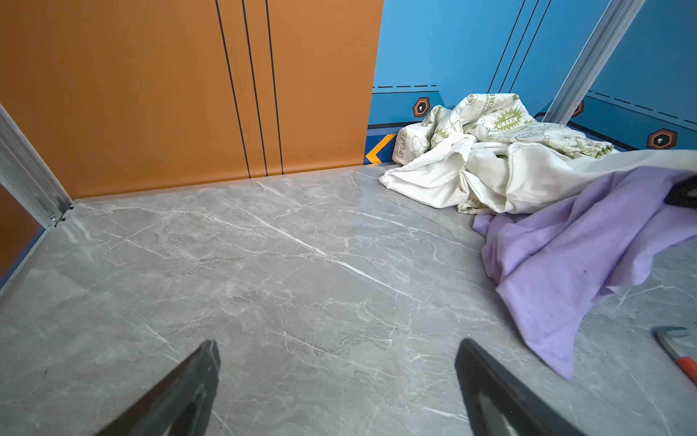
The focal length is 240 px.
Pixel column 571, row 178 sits 37 cm from the camera.
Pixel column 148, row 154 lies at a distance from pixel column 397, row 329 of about 51 cm.
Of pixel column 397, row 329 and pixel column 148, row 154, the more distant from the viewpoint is pixel column 148, row 154.
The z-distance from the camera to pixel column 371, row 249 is 39 cm.
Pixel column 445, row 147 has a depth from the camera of 49 cm.
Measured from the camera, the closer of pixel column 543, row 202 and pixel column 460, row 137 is pixel column 543, row 202.
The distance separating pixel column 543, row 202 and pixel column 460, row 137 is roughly 20 cm.
